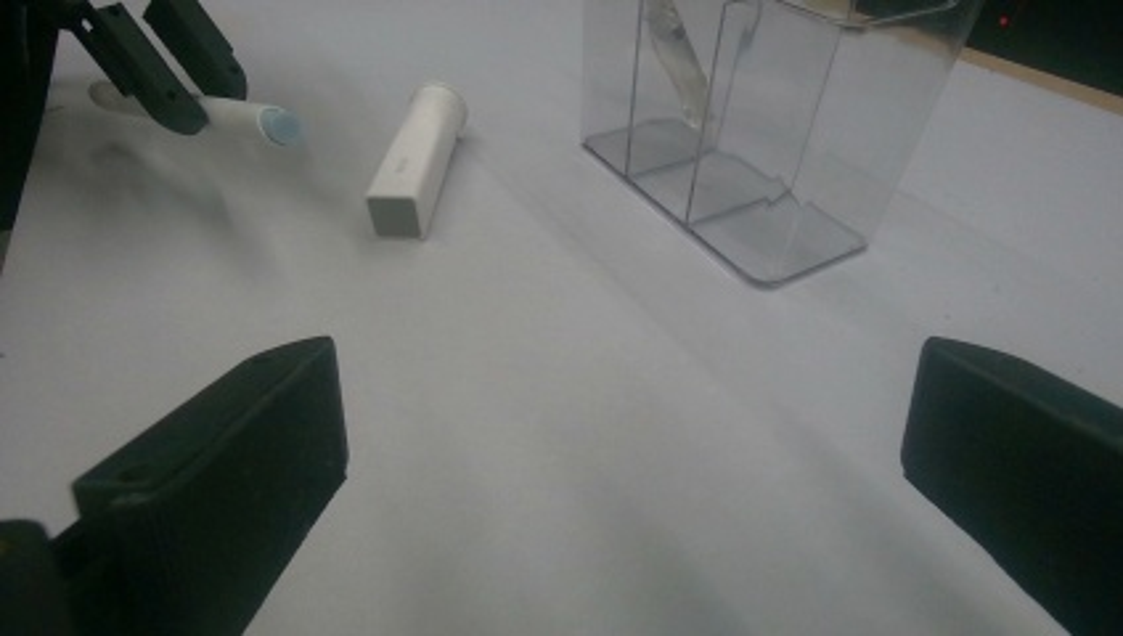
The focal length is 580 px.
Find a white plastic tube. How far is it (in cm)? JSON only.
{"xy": [403, 192], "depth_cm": 20.3}
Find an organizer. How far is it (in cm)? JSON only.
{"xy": [758, 99], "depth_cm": 16.9}
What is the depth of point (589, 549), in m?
0.13
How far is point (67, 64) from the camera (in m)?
0.33
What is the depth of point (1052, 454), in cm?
6.7
